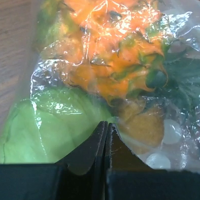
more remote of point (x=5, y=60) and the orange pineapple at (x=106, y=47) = point (x=5, y=60)
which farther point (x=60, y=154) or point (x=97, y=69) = point (x=97, y=69)
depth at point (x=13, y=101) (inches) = 8
